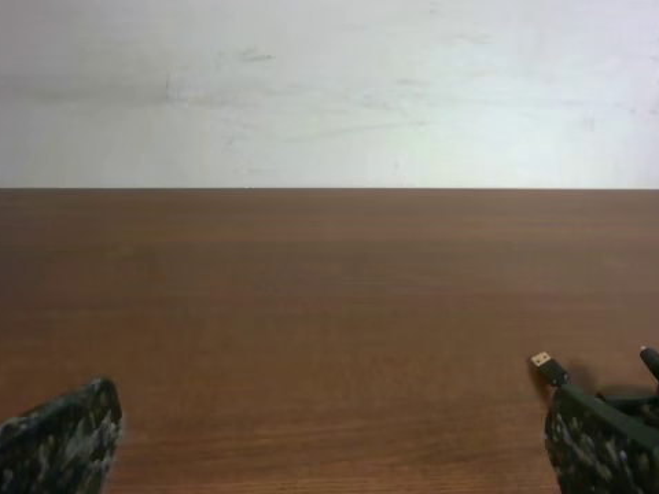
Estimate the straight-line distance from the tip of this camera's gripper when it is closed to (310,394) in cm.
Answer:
22.7

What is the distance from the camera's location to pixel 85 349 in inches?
13.66

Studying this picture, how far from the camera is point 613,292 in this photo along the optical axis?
421 millimetres

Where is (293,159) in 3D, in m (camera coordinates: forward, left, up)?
(0.609, 0.049, 0.118)

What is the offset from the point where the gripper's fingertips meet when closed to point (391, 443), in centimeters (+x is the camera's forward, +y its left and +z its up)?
(18.3, -3.7, -9.0)

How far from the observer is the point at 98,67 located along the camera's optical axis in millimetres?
543

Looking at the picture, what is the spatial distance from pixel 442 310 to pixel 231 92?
0.376 meters

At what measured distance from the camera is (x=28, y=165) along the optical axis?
0.598m

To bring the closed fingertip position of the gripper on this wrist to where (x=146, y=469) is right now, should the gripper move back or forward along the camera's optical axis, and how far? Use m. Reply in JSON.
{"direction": "forward", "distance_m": 0.167}

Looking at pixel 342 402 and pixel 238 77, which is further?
pixel 238 77

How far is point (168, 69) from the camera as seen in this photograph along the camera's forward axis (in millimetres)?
546

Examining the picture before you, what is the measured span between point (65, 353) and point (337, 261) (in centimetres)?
25.0

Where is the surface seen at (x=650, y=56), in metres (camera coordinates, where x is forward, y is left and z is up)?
(0.558, -0.414, 0.246)

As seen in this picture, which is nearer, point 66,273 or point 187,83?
point 66,273

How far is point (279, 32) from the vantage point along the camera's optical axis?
20.91 inches

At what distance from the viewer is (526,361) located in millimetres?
341

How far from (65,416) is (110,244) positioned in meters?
0.450

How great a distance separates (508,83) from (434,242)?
246 millimetres

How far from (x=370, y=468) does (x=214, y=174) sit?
45.8 centimetres

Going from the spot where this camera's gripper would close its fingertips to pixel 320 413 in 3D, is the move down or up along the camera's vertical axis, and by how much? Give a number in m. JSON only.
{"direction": "down", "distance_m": 0.078}

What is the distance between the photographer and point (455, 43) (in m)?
0.543

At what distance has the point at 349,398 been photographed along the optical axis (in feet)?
1.015

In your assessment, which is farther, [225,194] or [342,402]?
[225,194]

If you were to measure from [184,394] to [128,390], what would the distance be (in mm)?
40

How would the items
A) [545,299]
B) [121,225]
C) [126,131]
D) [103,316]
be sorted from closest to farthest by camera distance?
[103,316]
[545,299]
[121,225]
[126,131]

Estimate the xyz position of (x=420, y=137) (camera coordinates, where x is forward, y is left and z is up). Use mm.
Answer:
(600, -124, 148)

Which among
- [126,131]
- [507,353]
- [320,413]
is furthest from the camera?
[126,131]
